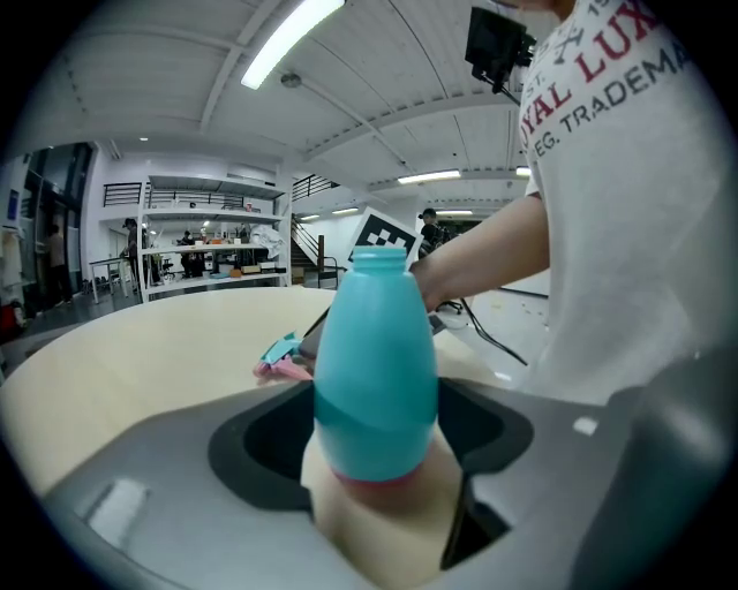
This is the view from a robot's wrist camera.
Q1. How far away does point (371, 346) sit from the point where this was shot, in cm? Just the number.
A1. 9

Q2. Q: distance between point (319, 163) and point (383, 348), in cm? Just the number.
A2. 419

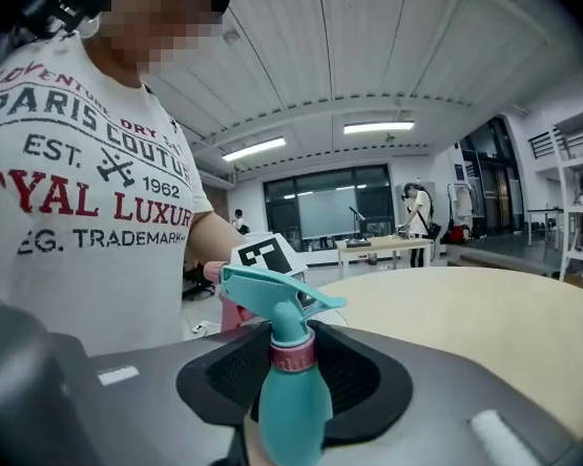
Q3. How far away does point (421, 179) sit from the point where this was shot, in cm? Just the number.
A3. 337

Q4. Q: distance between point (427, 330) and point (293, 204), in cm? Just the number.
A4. 440

